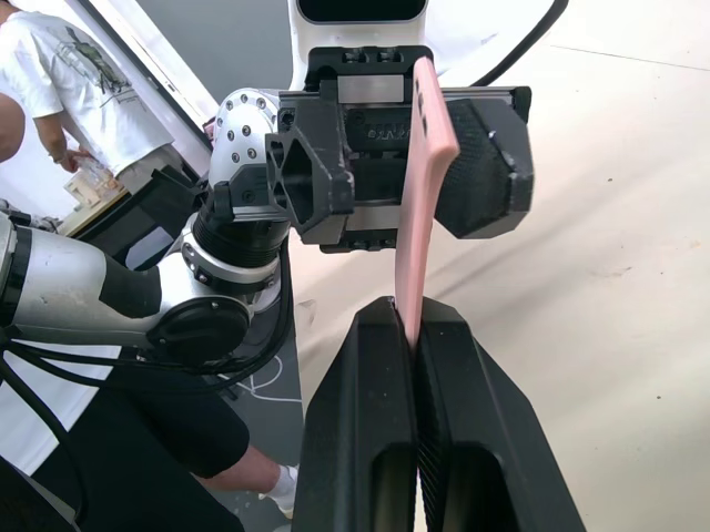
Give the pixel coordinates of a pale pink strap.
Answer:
(422, 188)

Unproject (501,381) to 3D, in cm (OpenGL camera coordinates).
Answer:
(2.3, -1.9, -6.8)

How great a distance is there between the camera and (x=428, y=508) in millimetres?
66

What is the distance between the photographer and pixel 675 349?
0.665ft

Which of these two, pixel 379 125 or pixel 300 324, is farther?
pixel 300 324

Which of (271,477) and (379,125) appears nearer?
(379,125)

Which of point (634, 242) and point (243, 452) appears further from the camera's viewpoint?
point (243, 452)

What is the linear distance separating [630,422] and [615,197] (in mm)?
156

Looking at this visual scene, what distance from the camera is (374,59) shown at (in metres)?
0.143

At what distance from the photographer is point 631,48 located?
1.337 ft

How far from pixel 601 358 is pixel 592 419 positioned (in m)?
0.033

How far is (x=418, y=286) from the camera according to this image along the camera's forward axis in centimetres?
7.5

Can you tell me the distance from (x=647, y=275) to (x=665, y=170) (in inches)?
3.52

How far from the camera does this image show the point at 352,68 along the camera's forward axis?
0.452ft

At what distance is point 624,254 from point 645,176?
69 millimetres

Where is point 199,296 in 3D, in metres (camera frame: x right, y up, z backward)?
(-0.100, -0.022, -0.281)

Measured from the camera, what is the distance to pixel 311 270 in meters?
0.446

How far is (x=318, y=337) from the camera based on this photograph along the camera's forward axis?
365 millimetres
